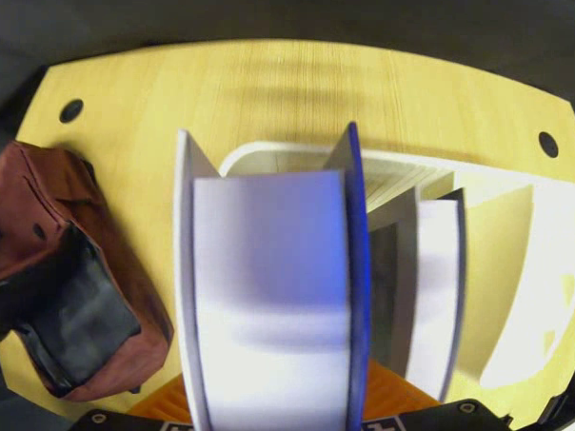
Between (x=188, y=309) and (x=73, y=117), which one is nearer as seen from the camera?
(x=188, y=309)

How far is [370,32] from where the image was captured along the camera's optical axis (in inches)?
14.44

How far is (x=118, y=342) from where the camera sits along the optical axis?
326mm

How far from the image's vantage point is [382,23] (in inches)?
12.99

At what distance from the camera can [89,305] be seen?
1.083ft

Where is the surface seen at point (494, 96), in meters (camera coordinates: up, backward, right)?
(0.240, -0.418, 0.372)

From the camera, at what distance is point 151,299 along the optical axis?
0.363m

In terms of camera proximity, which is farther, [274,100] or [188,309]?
[274,100]

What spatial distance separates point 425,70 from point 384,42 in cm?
9.1

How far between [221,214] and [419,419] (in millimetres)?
89

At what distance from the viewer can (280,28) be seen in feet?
1.240

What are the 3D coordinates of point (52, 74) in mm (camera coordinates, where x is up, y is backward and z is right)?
(352, -451, -501)

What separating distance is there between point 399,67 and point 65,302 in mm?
651

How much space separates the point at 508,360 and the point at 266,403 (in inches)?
10.72

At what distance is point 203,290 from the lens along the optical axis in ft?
0.248

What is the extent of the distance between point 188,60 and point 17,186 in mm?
351

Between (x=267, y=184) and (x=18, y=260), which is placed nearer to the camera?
(x=267, y=184)

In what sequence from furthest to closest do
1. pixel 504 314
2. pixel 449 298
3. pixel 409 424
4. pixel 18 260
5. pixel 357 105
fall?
pixel 357 105 → pixel 18 260 → pixel 504 314 → pixel 449 298 → pixel 409 424

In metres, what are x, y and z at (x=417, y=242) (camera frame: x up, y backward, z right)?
(-0.015, -0.148, 0.067)

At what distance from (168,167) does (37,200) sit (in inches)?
7.69

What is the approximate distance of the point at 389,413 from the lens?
0.075m

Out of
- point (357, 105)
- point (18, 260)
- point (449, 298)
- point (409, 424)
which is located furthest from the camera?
point (357, 105)

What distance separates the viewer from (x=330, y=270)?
0.253 feet
